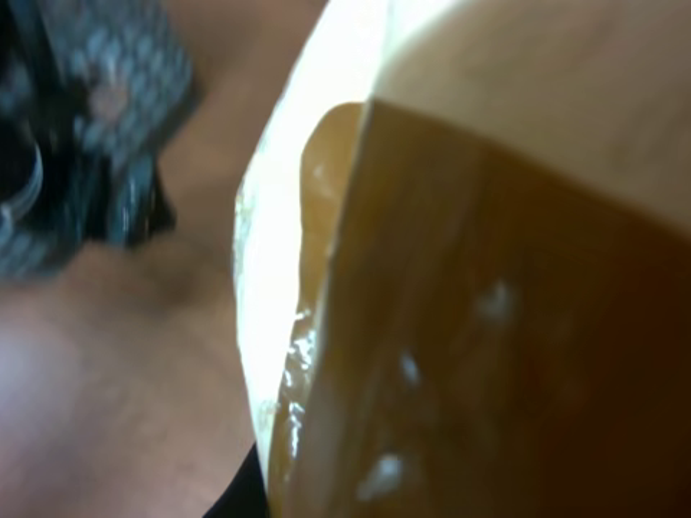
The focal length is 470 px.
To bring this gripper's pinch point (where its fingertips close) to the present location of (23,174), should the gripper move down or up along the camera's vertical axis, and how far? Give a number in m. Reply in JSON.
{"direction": "up", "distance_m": 0.086}

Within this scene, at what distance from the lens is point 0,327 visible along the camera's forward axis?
57.6cm

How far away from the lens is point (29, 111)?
27.3 cm

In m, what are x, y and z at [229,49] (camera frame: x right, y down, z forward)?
(-0.172, -0.311, 0.691)

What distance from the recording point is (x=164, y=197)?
0.364 m

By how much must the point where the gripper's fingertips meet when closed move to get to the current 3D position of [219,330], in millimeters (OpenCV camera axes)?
(-134, 41, 403)

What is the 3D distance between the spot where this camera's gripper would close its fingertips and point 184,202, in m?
0.539

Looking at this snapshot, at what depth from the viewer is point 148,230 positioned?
1.163 feet

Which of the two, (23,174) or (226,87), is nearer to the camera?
(23,174)

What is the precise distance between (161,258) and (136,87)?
22.4cm

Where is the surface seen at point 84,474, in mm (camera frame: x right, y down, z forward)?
(-263, 217, 468)

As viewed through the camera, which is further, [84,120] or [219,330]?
[219,330]

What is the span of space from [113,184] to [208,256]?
0.219 m

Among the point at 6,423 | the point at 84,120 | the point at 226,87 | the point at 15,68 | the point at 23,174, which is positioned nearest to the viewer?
the point at 15,68

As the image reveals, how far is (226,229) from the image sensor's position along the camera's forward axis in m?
0.550

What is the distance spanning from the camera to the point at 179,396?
47.7 centimetres

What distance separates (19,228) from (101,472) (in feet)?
0.936

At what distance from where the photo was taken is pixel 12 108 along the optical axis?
0.262 meters

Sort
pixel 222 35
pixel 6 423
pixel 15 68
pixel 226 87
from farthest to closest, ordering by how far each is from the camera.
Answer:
pixel 222 35
pixel 226 87
pixel 6 423
pixel 15 68

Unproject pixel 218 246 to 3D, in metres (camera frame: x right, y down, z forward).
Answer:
(-0.148, -0.014, 0.543)

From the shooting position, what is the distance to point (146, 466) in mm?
455

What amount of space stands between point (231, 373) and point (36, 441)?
23.0cm

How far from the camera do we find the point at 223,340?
0.491 metres

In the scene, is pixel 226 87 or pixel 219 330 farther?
pixel 226 87

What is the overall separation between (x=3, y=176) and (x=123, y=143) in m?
0.347

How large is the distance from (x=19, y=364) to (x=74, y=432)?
125 millimetres
